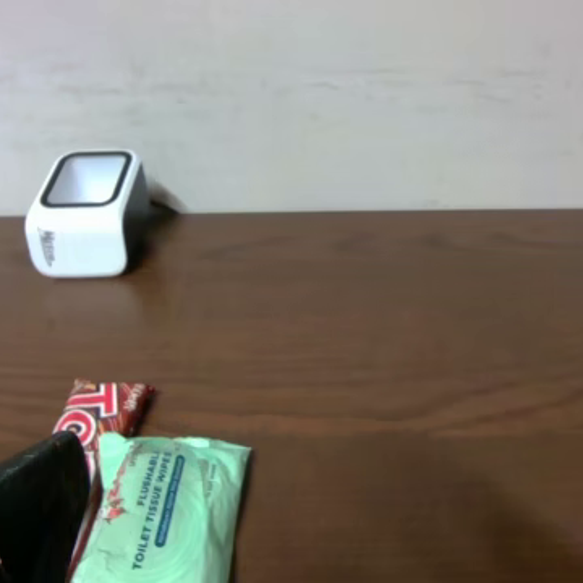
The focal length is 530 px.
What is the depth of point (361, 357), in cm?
37.8
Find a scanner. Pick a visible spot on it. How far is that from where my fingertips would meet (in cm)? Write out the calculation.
Where the fingertips would meet: pixel (343, 482), depth ≈ 9.5 cm
Scanner: pixel (86, 212), depth ≈ 45.7 cm
Forward = object depth − fingertip depth = 45.7 − 9.5 = 36.2 cm
Right of the fingertips ≈ -22.5 cm
Down from the fingertips ≈ -10.1 cm
Straight-line distance = √(forward² + right² + down²) = √(36.2² + (-22.5)² + (-10.1)²) = 43.8 cm
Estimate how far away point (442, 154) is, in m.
0.570
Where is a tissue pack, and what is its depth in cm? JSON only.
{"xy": [164, 502], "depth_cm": 24.0}
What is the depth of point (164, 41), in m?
0.515
